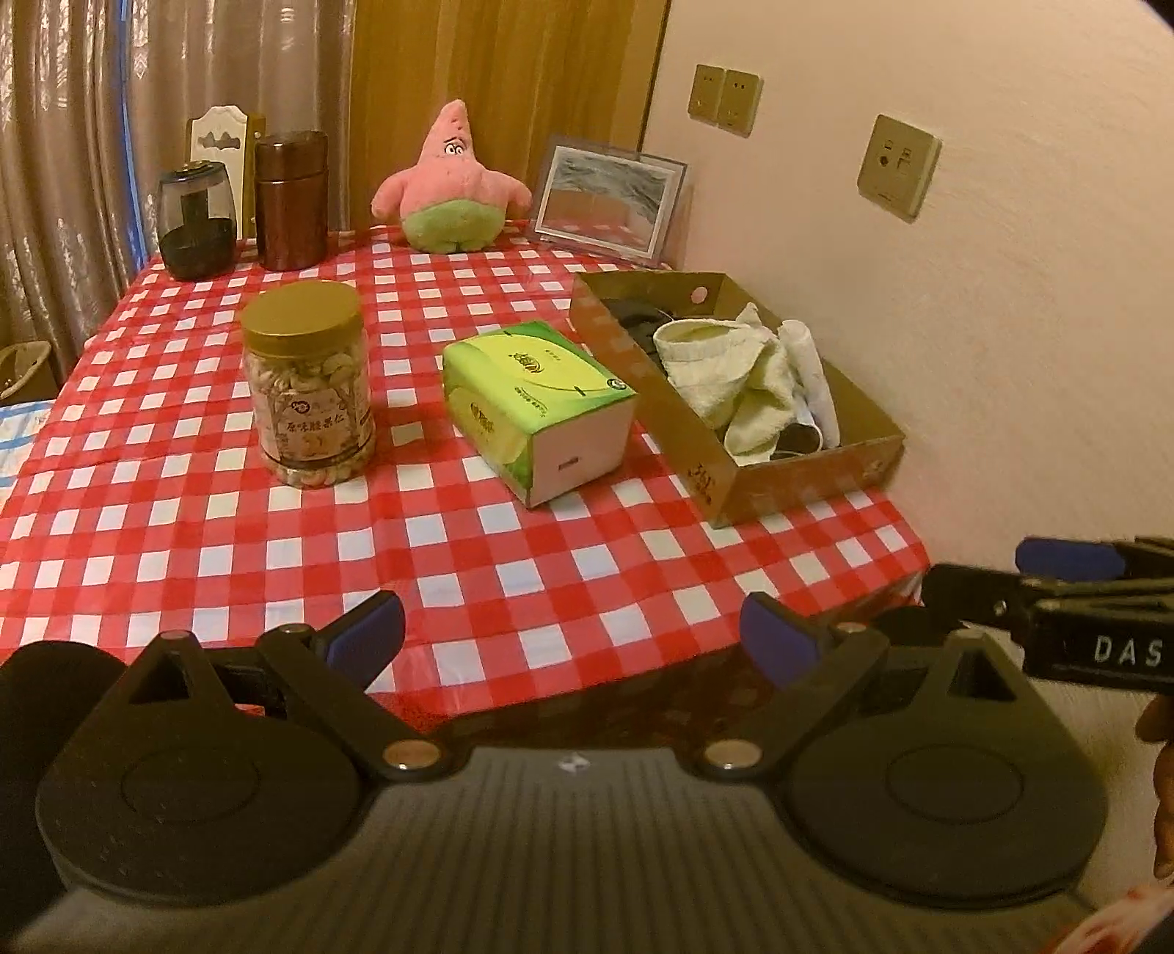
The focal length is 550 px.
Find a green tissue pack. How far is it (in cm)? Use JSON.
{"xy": [540, 409], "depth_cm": 36.1}
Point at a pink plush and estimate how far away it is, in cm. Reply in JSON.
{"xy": [450, 203], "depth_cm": 68.0}
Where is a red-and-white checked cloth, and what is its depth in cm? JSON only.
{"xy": [144, 518], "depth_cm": 33.3}
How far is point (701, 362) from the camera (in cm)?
47.6
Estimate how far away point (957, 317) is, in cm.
37.2
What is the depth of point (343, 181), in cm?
76.1
